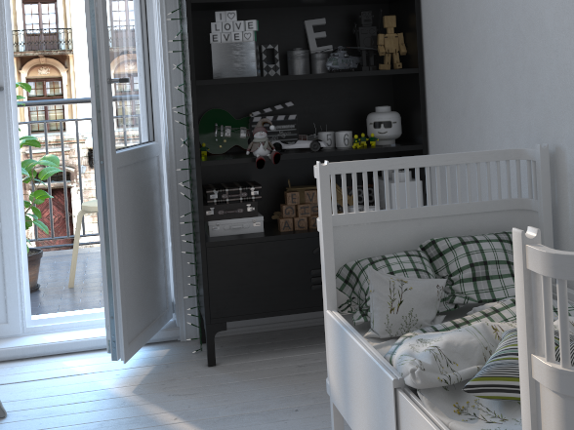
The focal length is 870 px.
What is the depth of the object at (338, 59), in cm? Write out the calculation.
Opposite edges: (309, 61), (375, 57)
Actual size ≈ 26.5 cm
Apparent size = √((375 − 309)² + (61 − 57)²) = 66 px
Distance = focal length × actual size / apparent size = 870 × 26.5 / 66 = 349.3 cm
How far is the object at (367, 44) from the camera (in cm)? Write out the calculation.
Opposite edges: (362, 11), (374, 69)
Actual size ≈ 24.6 cm
Apparent size = √((374 − 362)² + (69 − 11)²) = 59 px
Distance = focal length × actual size / apparent size = 870 × 24.6 / 59 = 362.7 cm
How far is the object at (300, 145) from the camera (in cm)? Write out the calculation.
Opposite edges: (273, 147), (322, 144)
Actual size ≈ 19.3 cm
Apparent size = √((322 − 273)² + (147 − 144)²) = 49 px
Distance = focal length × actual size / apparent size = 870 × 19.3 / 49 = 342.7 cm
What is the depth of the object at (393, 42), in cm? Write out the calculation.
Opposite edges: (388, 15), (393, 68)
Actual size ≈ 21.8 cm
Apparent size = √((393 − 388)² + (68 − 15)²) = 53 px
Distance = focal length × actual size / apparent size = 870 × 21.8 / 53 = 357.8 cm
